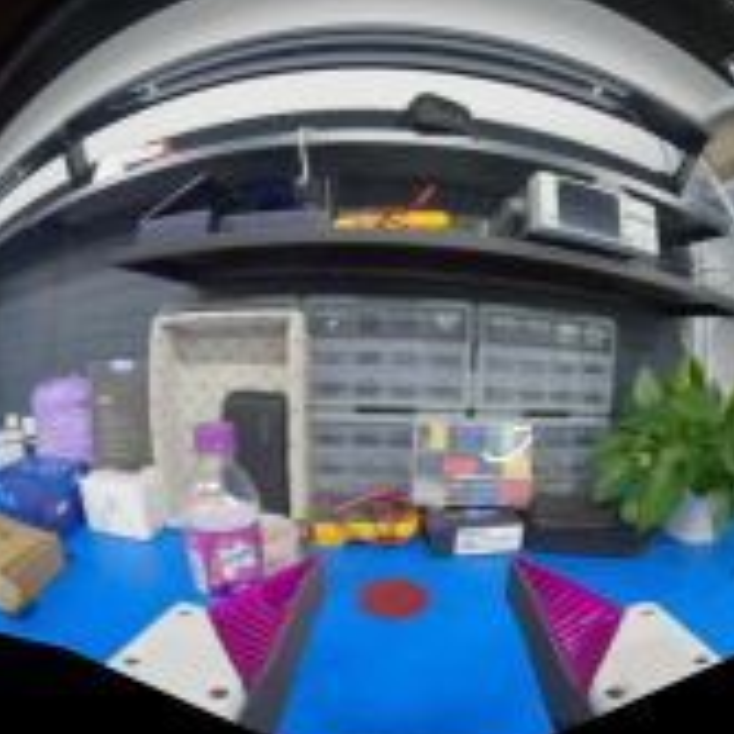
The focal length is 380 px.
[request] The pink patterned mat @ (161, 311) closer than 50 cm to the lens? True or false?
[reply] no pink patterned mat in this image
[request] Give the pixel coordinates of a blue table.
[reply] (410, 679)
